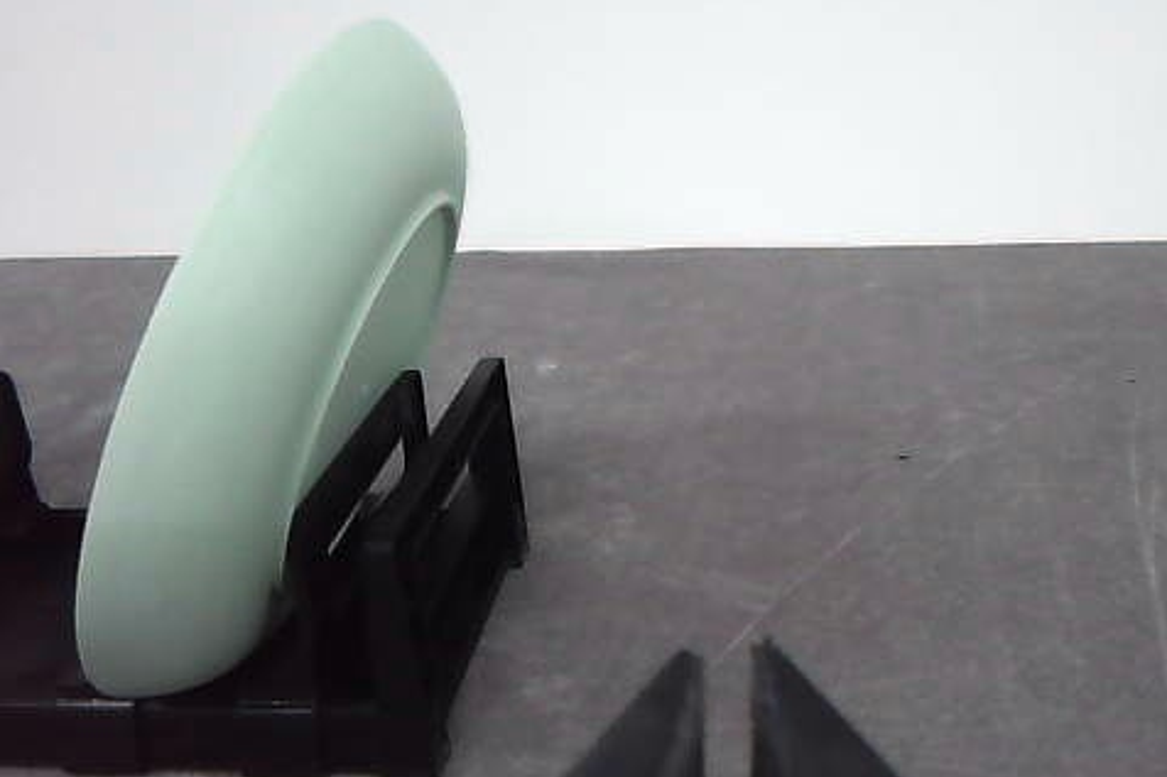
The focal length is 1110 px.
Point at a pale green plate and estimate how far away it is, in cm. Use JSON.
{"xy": [302, 295], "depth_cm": 24.4}
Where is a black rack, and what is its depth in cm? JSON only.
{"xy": [395, 572], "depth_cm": 28.1}
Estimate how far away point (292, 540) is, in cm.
27.7
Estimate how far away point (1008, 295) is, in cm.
64.1
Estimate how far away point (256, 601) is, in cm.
28.0
